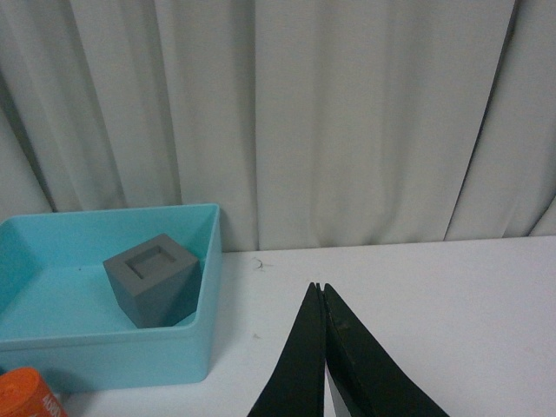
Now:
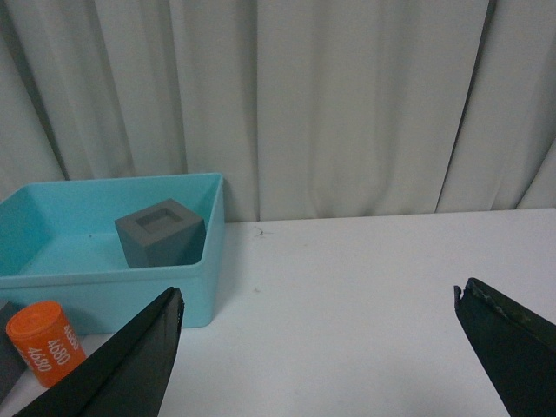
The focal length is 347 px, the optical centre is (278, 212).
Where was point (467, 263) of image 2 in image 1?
[482, 301]
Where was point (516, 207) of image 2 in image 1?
[529, 233]
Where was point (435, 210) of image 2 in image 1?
[444, 238]
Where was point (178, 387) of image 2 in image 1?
out of view
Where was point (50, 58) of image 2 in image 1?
[30, 85]
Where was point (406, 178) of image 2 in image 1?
[414, 206]
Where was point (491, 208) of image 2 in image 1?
[503, 235]
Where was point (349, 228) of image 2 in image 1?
[354, 259]
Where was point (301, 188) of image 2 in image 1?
[304, 217]
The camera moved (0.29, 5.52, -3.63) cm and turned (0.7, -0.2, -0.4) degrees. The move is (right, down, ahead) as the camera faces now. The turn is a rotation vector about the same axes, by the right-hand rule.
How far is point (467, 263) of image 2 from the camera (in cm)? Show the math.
Same point in image 1: (482, 301)
Lens distortion: small
Corrected for the turn = (482, 301) rotated by (-0.7, 0.2, 0.4) degrees = (484, 307)
Parallax in y = 307 - 263 = 44 px
Pixels from centre = 307 - 212 = 95 px
Depth = (focal length * move down - pixels from centre * move ahead) / parallax = (347 * 5.52 - 95 * (-3.63)) / 44 = (1915.44 - (-344.85)) / 44 = 2260.29 / 44 = 51.4 cm
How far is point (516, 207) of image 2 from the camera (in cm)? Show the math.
Same point in image 1: (529, 233)
Lens distortion: small
Corrected for the turn = (529, 233) rotated by (-0.7, 0.2, 0.4) degrees = (531, 239)
Parallax in y = 239 - 207 = 32 px
Pixels from centre = 239 - 212 = 27 px
Depth = (focal length * move down - pixels from centre * move ahead) / parallax = (347 * 5.52 - 27 * (-3.63)) / 32 = (1915.44 - (-98.01)) / 32 = 2013.45 / 32 = 62.9 cm
